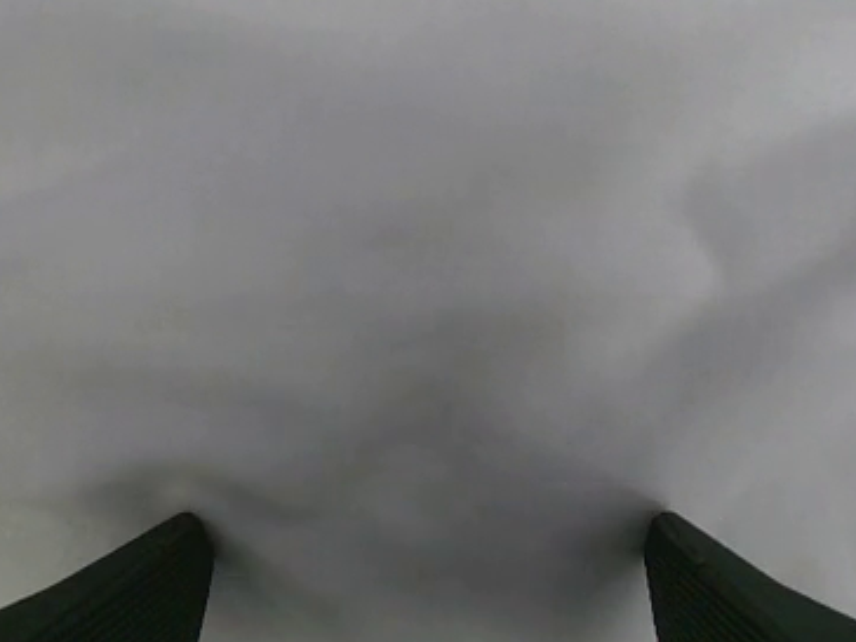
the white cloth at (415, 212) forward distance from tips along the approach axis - 1.2 inches
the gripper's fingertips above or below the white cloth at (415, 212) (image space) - below
